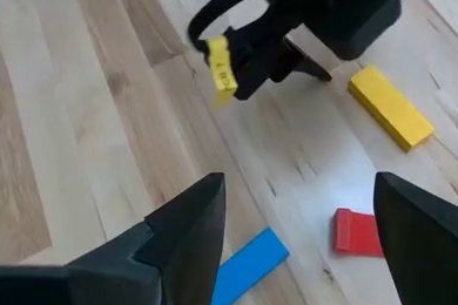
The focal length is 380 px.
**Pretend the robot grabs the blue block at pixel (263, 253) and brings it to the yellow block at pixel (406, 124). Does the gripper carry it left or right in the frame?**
Right

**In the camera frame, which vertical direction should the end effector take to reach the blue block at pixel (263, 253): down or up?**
Down

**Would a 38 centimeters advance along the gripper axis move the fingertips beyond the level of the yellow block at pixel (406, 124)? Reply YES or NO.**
YES

